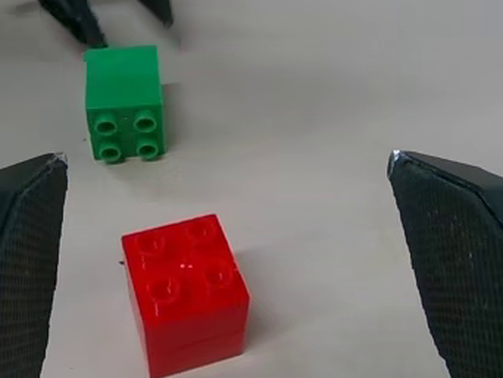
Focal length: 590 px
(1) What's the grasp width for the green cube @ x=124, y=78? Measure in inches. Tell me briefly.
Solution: The width of the green cube @ x=124, y=78 is 1.2 inches.
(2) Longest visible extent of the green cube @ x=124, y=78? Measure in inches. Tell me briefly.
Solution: In the real world, the longest dimension of the green cube @ x=124, y=78 is about 1.8 inches.
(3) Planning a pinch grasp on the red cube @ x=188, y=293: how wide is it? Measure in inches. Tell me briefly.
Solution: The real-world width of the red cube @ x=188, y=293 is close to 1.3 inches.
